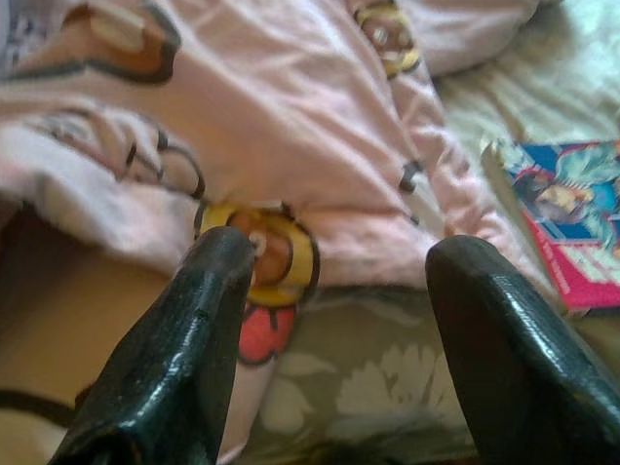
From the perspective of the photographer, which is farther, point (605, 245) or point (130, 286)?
point (605, 245)

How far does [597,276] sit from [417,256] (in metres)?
0.158

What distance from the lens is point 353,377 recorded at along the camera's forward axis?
0.827 ft

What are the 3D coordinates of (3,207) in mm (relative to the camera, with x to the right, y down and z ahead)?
(-119, -10, 153)

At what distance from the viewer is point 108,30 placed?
0.241m

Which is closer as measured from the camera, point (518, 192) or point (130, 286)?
point (130, 286)

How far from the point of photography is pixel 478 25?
385 millimetres

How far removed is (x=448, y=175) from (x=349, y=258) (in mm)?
124

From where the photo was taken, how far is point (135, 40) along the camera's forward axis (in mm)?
242

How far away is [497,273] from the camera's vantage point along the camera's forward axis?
2.98 inches

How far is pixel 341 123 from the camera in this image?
26.1cm

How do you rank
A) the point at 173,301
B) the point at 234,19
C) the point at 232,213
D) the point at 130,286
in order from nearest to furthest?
the point at 173,301, the point at 130,286, the point at 232,213, the point at 234,19

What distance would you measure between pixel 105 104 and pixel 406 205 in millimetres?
190

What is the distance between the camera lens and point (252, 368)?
213mm

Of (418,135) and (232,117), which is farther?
(418,135)

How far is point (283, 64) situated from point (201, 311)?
242 millimetres

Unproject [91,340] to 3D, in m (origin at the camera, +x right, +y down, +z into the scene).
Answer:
(-0.109, 0.054, 0.198)

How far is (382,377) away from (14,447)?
19.6cm

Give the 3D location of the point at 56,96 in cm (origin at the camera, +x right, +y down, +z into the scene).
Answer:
(-13.7, -7.3, 21.4)

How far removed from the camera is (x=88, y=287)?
0.658 ft

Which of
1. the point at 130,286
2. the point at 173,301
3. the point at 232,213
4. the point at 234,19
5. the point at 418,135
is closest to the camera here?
the point at 173,301

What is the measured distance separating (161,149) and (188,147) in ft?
0.053

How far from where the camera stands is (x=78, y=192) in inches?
6.66
